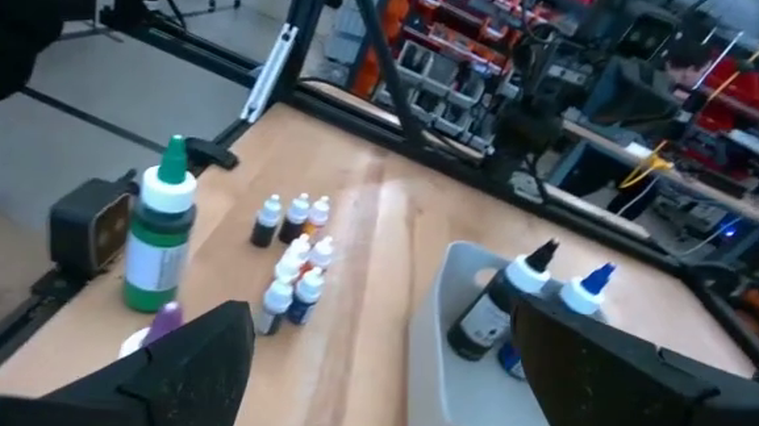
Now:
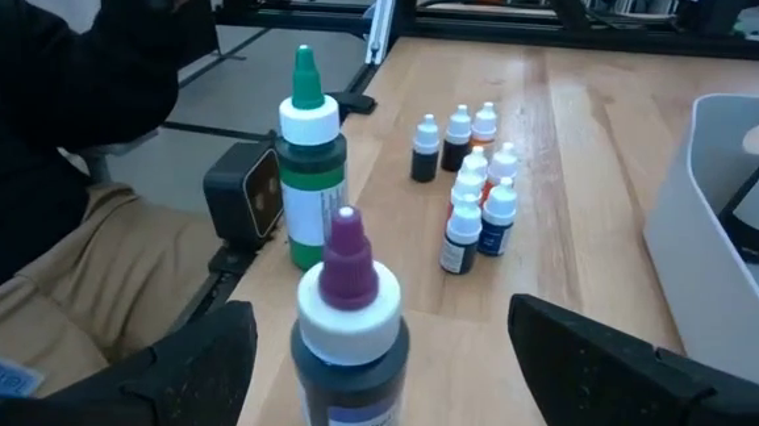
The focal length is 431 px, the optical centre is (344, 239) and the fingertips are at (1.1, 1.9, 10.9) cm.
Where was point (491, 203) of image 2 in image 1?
[302, 284]
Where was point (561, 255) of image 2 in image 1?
[347, 332]
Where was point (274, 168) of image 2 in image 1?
[125, 212]
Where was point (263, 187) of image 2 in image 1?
[110, 225]
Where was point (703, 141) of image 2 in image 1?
[449, 271]
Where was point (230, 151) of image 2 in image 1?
[86, 188]
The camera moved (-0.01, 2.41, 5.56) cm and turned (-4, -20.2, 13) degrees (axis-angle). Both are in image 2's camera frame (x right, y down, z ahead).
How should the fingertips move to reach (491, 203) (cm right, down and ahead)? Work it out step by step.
Match in image 1: (302, 284)
Lens distortion: small
With the camera's turn undone = (302, 284) rotated by (4, 20.2, -13) degrees = (463, 245)
Shift in y = 245 - 203 = 42 px
Pixels from centre = 245 - 239 = 6 px
Depth = (focal length * move down - pixels from centre * move ahead) / shift = (431 * 2.41 - 6 * 5.56) / 42 = (1038.71 - 33.36) / 42 = 1005.35 / 42 = 23.9 cm
Right of the camera = (x - centre x) * depth / focal length = (491 - 344) * 23.9 / 431 = 8.2 cm
Down from the camera = (y - centre y) * depth / focal length = (203 - 239) * 23.9 / 431 = -2.0 cm
From the fingertips = (right, down, depth) - fingertips = (8.2, -2.0, 23.9) - (1.1, 1.9, 10.9) = (7.1, -3.9, 13.0) cm
Between the fingers? no
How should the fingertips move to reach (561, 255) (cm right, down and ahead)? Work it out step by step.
Match in image 1: (347, 332)
Lens distortion: small
With the camera's turn undone = (347, 332) rotated by (4, 20.2, -13) degrees = (523, 285)
Shift in x = 523 - 561 = -38 px
Pixels from centre = 523 - 344 = 179 px
Depth = (focal length * move right - pixels from centre * move ahead) / shift = (431 * (-0.01) - 179 * 5.56) / (-38) = (-4.31 - 995.24) / (-38) = -999.55 / (-38) = 26.3 cm
Right of the camera = (x - centre x) * depth / focal length = (561 - 344) * 26.3 / 431 = 13.2 cm
Down from the camera = (y - centre y) * depth / focal length = (255 - 239) * 26.3 / 431 = 1.0 cm
From the fingertips = (right, down, depth) - fingertips = (13.2, 1.0, 26.3) - (1.1, 1.9, 10.9) = (12.1, -0.9, 15.4) cm
Between the fingers? no
